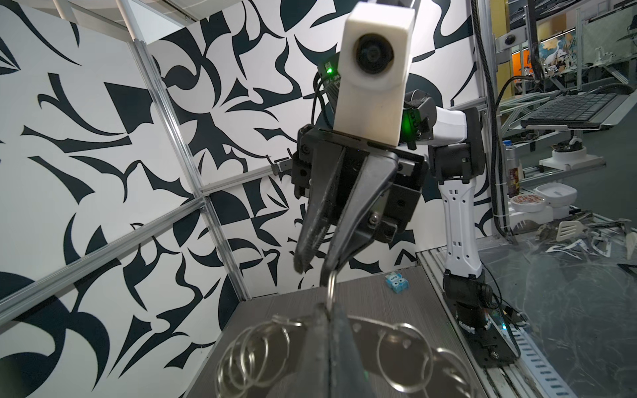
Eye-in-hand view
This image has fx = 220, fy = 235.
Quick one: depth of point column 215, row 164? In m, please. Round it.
I'd estimate 0.82 m.
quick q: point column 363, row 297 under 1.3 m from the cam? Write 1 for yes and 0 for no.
1
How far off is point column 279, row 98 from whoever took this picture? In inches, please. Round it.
Somewhere near 29 in.
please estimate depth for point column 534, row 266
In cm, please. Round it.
It's 63 cm away.
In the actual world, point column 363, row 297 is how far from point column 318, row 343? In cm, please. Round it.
About 72 cm, straight-line.
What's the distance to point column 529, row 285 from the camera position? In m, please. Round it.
Its depth is about 0.58 m.
